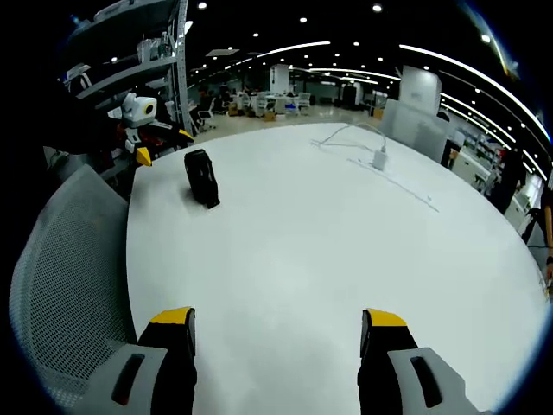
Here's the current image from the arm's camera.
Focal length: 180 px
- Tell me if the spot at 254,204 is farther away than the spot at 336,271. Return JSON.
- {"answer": true}
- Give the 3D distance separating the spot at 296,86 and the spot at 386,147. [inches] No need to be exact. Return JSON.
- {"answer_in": 208}
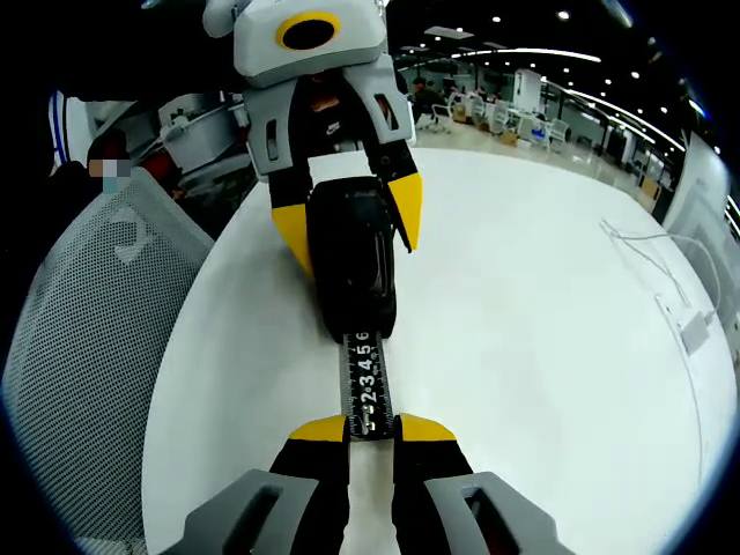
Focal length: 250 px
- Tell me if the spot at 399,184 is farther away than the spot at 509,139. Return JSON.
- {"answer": false}
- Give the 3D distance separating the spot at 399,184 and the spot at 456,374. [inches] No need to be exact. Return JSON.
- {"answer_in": 5}
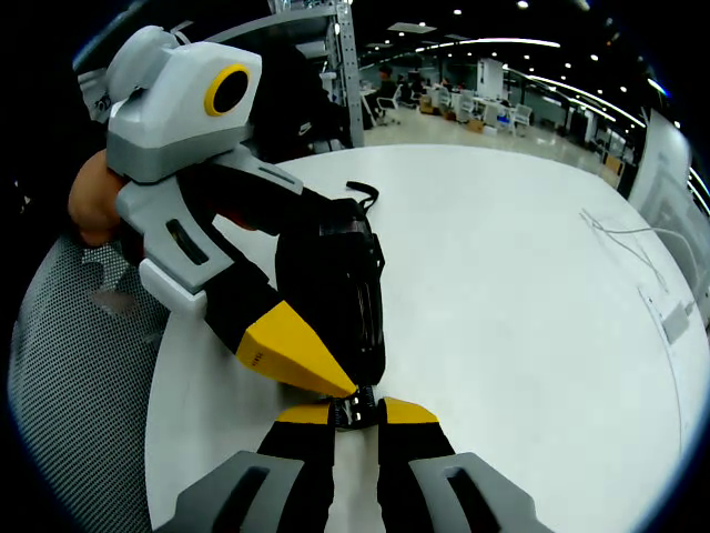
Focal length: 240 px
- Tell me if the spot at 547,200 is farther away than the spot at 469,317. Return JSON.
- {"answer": true}
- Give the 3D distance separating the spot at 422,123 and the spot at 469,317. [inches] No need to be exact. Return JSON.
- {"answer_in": 153}
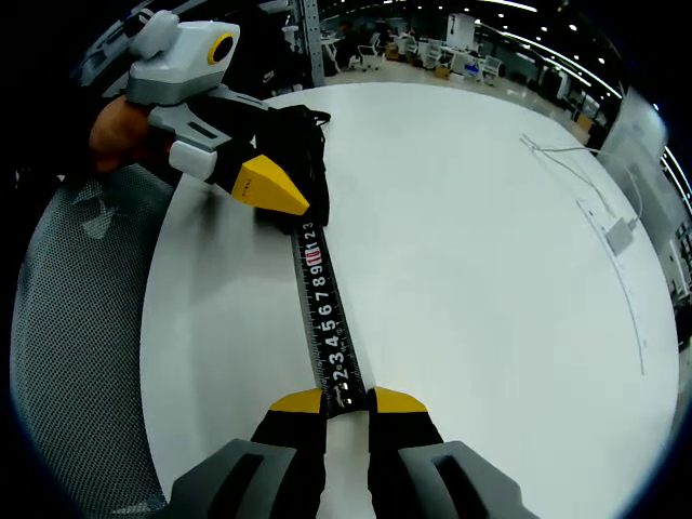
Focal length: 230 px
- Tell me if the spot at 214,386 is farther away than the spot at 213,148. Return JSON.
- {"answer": true}
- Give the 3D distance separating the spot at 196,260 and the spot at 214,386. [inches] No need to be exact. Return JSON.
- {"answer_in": 4}
